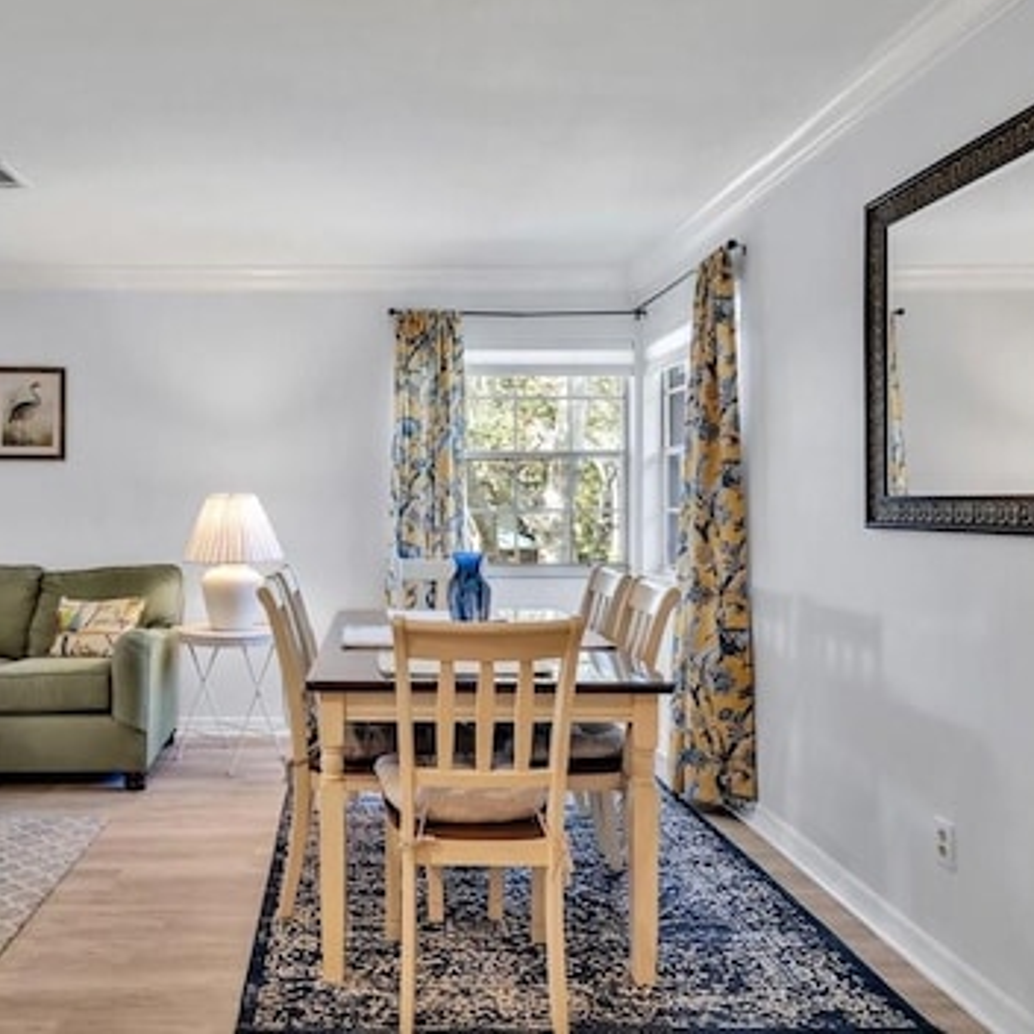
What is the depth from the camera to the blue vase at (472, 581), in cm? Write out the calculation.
Edges: (469, 550), (469, 621)
Physical size across the line of sight ≈ 22.6 cm
Apparent size = 621 - 550 = 71 px
Focal length ≈ 1060 px
Depth = focal length * physical size / apparent size = 1060 * 22.6 / 71 = 337.4 cm
